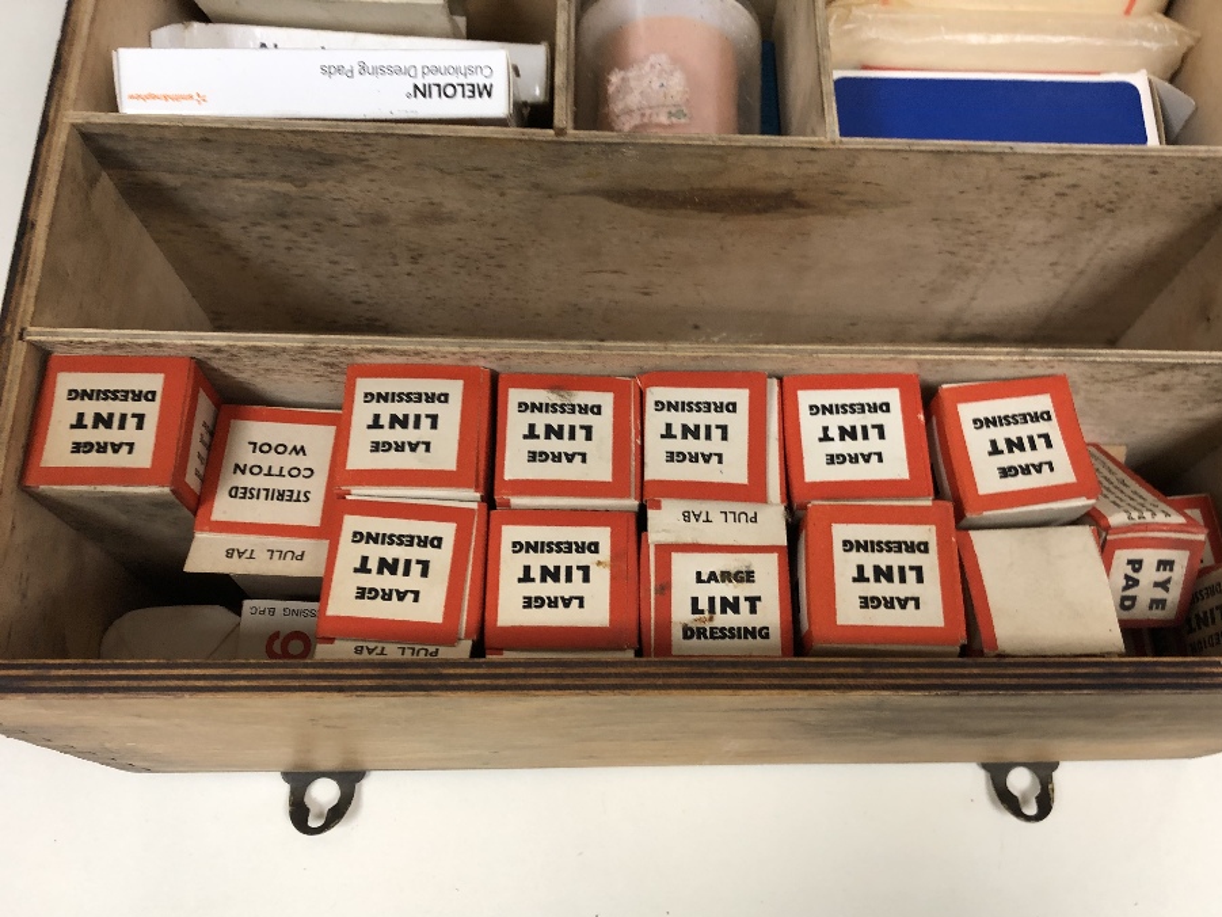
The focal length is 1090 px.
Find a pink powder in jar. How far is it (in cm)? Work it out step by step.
Pixel: (669, 79)
Opposite edges: (600, 73), (738, 84)
Size in pixels = √((738 - 600)² + (84 - 73)²) = 138 px
Real size ≈ 4.2 cm
Depth = focal length × real size / size in pixels = 1090 × 4.2 / 138 = 33.2 cm
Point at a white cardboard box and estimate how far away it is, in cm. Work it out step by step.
Pixel: (318, 84)
Opposite edges: (114, 76), (510, 87)
Size in pixels = √((510 - 114)² + (87 - 76)²) = 396 px
Real size ≈ 10.8 cm
Depth = focal length × real size / size in pixels = 1090 × 10.8 / 396 = 29.7 cm
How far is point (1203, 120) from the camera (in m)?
0.349
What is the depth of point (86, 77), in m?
0.294
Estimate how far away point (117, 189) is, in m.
0.313
